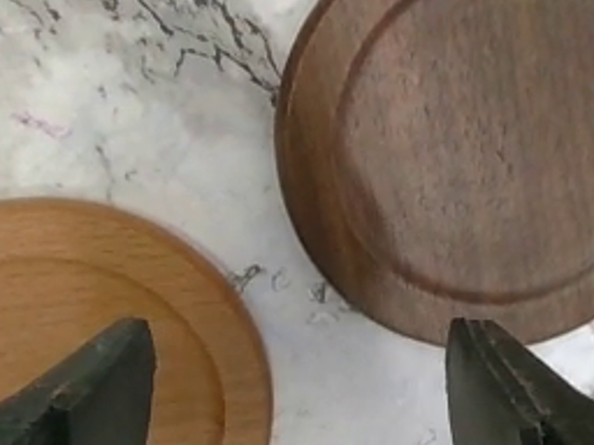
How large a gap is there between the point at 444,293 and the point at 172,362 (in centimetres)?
5.7

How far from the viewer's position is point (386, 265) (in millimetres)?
184

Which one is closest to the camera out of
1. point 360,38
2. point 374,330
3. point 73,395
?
point 73,395

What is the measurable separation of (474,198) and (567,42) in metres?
0.036

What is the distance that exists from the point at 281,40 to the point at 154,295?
56 mm

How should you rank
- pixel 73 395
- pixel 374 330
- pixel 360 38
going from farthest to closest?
1. pixel 374 330
2. pixel 360 38
3. pixel 73 395

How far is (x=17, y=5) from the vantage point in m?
0.172

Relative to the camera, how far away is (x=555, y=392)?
10.5 centimetres

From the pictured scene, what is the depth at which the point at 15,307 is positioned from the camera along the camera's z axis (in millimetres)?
182

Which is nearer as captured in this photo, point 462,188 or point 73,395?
point 73,395

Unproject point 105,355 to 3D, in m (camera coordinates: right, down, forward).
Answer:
(-0.026, 0.018, 0.124)

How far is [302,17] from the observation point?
0.177 m

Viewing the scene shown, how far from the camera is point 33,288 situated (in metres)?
0.181

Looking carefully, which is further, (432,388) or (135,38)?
(432,388)

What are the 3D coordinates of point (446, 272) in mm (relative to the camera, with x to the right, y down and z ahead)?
(31, 10, 186)

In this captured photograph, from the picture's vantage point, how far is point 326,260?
0.182m

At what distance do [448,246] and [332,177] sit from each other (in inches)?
1.12

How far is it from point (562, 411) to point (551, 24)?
0.100 m

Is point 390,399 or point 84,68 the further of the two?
point 390,399

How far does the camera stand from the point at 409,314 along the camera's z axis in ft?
0.611

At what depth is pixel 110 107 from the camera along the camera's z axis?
7.01 inches

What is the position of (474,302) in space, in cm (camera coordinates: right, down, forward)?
(3.7, 1.7, 18.7)

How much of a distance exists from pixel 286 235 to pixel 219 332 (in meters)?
0.024
